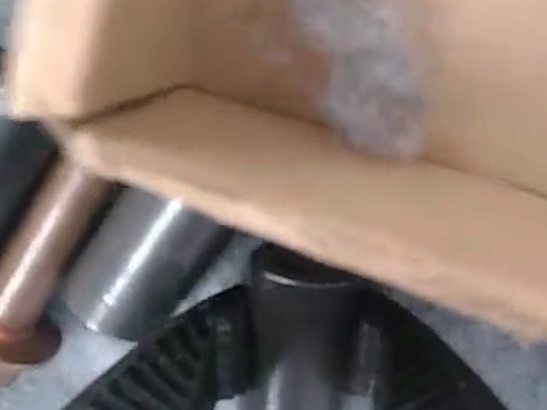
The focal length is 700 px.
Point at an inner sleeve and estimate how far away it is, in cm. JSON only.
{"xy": [143, 263], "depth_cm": 11.6}
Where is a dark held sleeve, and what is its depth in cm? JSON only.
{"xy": [282, 404], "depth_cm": 11.6}
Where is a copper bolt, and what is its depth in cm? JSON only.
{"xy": [14, 284], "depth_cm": 12.1}
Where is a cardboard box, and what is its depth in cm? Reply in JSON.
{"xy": [435, 218], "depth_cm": 9.0}
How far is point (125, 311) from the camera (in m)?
0.119
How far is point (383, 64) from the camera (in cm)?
10.7
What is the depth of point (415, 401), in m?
0.100
